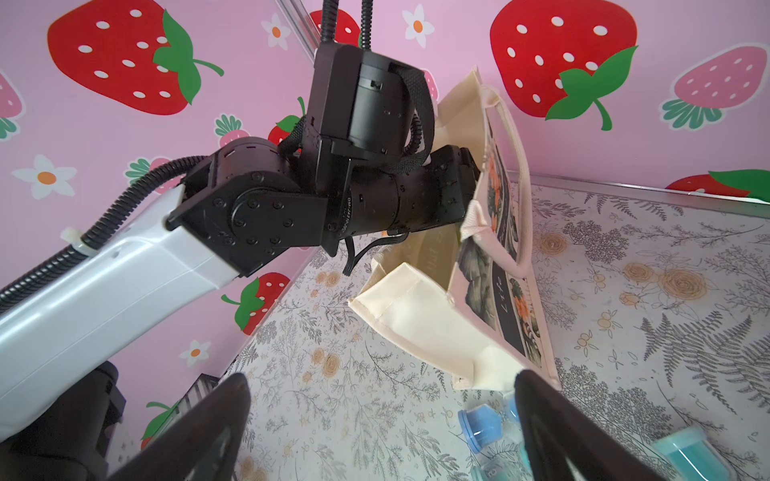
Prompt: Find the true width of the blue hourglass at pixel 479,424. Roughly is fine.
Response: 5 cm

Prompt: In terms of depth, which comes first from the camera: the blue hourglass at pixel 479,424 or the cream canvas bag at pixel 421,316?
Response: The cream canvas bag

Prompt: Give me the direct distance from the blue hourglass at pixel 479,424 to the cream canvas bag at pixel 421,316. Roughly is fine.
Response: 18 cm

